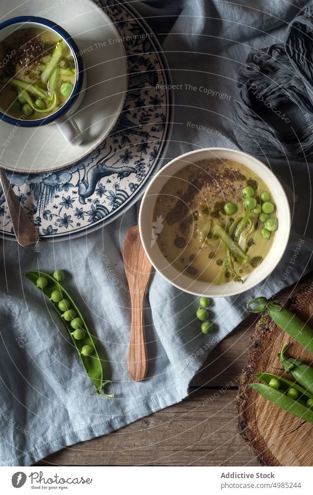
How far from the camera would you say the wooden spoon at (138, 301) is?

59.5 cm

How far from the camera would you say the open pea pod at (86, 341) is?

60.1 cm

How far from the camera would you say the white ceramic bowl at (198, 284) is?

55.9 cm

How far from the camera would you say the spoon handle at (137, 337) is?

59.9 cm

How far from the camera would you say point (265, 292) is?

58.2 cm

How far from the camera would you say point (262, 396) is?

56.4 cm

